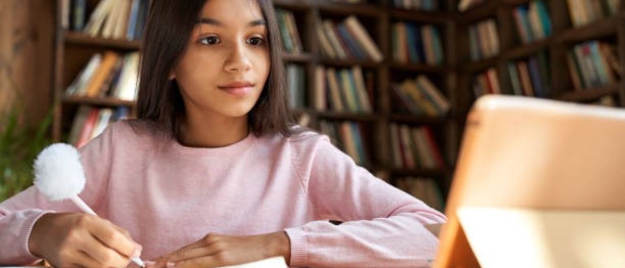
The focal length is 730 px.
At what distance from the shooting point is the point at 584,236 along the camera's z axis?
0.59 m

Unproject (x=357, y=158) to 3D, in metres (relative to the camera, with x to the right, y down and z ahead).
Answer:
(0.26, 0.14, 4.13)

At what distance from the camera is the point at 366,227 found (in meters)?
0.89

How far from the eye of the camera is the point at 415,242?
2.84 ft

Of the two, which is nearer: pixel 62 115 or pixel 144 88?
pixel 144 88

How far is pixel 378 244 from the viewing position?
85 cm

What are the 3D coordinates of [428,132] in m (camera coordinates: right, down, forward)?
(0.68, -0.01, 4.32)

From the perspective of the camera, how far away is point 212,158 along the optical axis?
1.25 m

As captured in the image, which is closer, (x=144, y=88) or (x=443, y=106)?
(x=144, y=88)

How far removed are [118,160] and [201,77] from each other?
0.22 m

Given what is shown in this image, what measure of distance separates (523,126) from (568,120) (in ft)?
0.13

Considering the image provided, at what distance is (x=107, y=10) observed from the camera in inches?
142

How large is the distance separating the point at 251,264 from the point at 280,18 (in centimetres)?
336

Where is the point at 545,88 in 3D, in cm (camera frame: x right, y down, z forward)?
(116, -23, 364)

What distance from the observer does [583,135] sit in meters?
0.54

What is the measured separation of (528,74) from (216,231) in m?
2.95

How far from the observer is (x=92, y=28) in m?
3.60

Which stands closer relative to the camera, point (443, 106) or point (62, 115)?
point (62, 115)

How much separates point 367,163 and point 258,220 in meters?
2.95

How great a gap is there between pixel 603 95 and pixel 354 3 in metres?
1.50

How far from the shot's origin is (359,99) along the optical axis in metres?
4.16

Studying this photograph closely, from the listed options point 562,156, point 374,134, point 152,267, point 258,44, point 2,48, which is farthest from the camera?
point 374,134

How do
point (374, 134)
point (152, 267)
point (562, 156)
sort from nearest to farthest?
point (562, 156), point (152, 267), point (374, 134)
